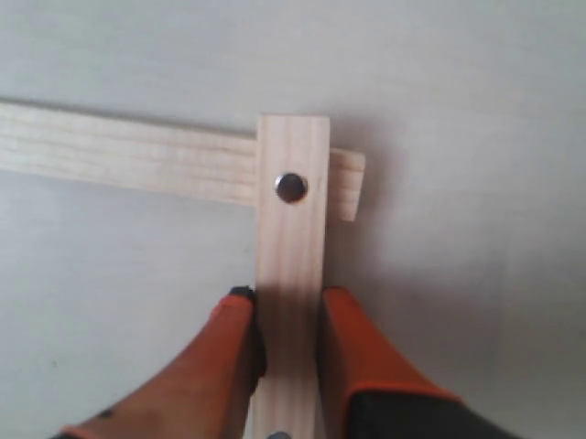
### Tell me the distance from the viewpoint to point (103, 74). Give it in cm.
About 12.2 cm.

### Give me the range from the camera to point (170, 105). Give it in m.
About 0.124 m.

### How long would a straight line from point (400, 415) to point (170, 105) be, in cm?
About 9.6 cm.

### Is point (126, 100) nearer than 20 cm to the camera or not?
Yes.

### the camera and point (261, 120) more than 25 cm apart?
No.

